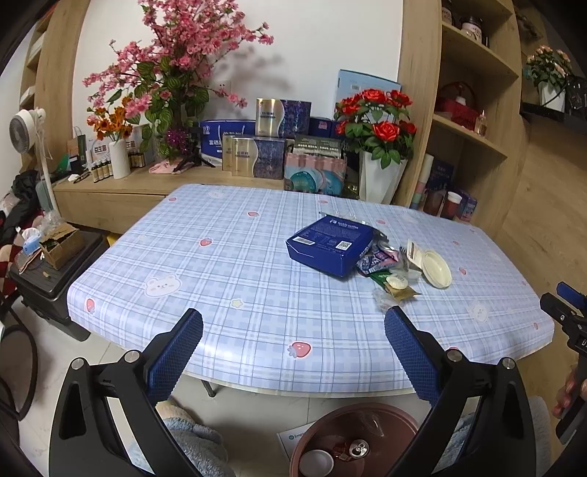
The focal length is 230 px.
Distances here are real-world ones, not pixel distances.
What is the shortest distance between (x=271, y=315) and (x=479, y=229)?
911 mm

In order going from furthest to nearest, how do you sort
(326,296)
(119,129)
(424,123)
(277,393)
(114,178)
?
1. (114,178)
2. (119,129)
3. (424,123)
4. (326,296)
5. (277,393)

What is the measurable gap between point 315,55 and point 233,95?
410 mm

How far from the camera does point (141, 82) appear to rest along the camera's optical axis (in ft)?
1.964

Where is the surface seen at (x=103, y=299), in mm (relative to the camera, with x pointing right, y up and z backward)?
(-320, -94, -276)

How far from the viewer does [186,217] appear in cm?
52.4

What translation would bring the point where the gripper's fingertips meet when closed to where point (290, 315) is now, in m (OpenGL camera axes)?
(-0.001, -0.069, -0.190)

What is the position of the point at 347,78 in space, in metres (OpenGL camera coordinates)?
(0.229, 0.676, -0.722)

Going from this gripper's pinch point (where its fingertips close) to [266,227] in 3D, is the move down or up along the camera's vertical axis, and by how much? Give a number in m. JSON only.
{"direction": "up", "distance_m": 0.073}

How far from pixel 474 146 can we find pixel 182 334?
121.7 cm

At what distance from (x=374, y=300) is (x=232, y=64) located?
111.3 centimetres

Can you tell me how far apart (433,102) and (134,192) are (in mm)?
1152

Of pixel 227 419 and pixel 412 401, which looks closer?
pixel 227 419

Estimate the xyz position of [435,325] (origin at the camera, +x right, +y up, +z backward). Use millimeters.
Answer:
(248, -140, -314)

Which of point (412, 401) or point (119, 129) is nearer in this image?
point (412, 401)

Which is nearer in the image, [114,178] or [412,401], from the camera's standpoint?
[412,401]

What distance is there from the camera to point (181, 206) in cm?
57.1

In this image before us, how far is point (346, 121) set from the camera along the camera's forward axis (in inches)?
27.13

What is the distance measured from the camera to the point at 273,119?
782 millimetres

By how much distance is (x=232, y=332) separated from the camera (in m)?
0.283

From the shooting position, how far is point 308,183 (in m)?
0.722

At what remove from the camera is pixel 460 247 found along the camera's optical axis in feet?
1.815

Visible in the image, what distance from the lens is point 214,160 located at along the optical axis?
37.88 inches

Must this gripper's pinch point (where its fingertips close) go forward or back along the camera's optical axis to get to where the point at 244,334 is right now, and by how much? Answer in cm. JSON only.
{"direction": "forward", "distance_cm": 15.2}

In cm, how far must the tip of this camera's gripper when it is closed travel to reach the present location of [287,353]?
17.2

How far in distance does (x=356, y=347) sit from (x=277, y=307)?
0.426 ft

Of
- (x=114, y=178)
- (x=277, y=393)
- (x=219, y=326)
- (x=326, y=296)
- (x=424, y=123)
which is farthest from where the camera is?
(x=114, y=178)
